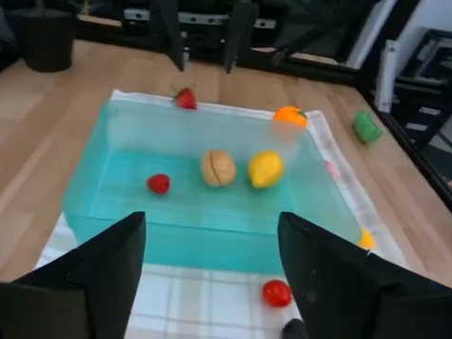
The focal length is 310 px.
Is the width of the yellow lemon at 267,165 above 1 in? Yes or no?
yes
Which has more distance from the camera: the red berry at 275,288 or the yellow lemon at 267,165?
I think the yellow lemon.
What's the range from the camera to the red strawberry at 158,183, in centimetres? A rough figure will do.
34 cm or so.
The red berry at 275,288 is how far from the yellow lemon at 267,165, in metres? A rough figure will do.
Roughly 0.15 m.
